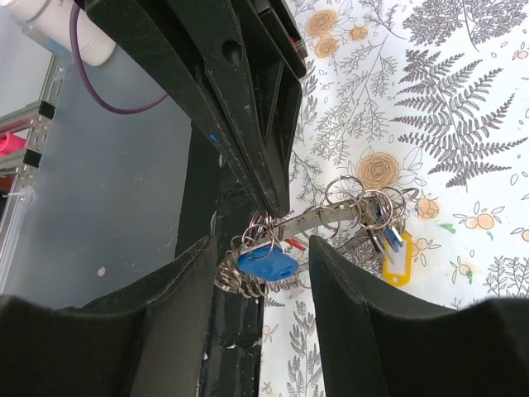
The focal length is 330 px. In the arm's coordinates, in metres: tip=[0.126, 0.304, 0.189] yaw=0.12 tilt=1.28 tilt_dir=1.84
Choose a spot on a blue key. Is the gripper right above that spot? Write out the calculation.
Blue key: at (278, 266)
Going straight down, the gripper lands at: (276, 250)
Offset right in the image ≈ -0.003 m
Offset up in the image ≈ -0.007 m
Image right, in the arm's axes = (cos(yaw), sin(yaw)) = (cos(0.12), sin(0.12)) = (0.993, 0.120)
Image up, in the arm's axes = (-sin(yaw), cos(yaw)) = (-0.120, 0.993)
Move = offset right × image right + offset up × image up = -0.003 × (0.993, 0.120) + (-0.007) × (-0.120, 0.993) = (-0.002, -0.007) m
Target = tip + move = (0.126, 0.304) + (-0.002, -0.007) = (0.124, 0.297) m
Length of the move = √((-0.002)² + (-0.007)²) = 0.007 m
Lined up (within 0.02 m)? 0.007 < 0.02, so yes
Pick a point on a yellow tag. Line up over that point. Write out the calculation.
Yellow tag: at (397, 272)
Going straight down, the gripper lands at: (276, 250)
Offset right in the image ≈ 0.044 m
Offset up in the image ≈ 0.009 m (measured parallel to the ground, though from here the point appears below the landing spot)
Image right, in the arm's axes = (cos(yaw), sin(yaw)) = (cos(0.12), sin(0.12)) = (0.993, 0.120)
Image up, in the arm's axes = (-sin(yaw), cos(yaw)) = (-0.120, 0.993)
Move = offset right × image right + offset up × image up = 0.044 × (0.993, 0.120) + 0.009 × (-0.120, 0.993) = (0.043, 0.014) m
Target = tip + move = (0.126, 0.304) + (0.043, 0.014) = (0.169, 0.318) m
Length of the move = √(0.043² + 0.014²) = 0.045 m
Lined up before moving (within 0.02 m)? 0.045 ≥ 0.02, so no
